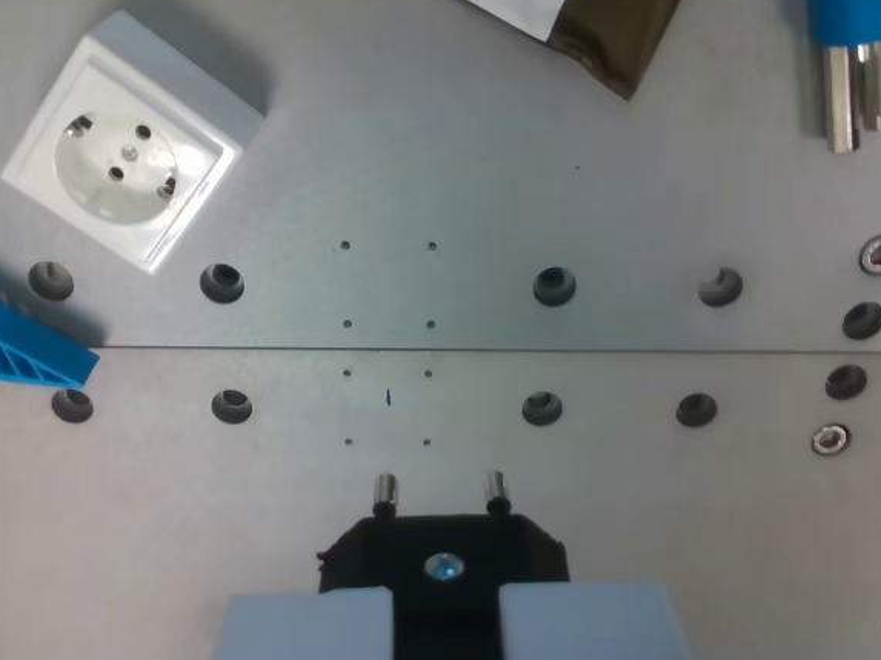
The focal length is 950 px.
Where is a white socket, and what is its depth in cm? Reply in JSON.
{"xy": [134, 139], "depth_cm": 33.0}
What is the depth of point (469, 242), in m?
0.385
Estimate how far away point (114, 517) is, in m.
0.445
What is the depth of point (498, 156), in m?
0.369
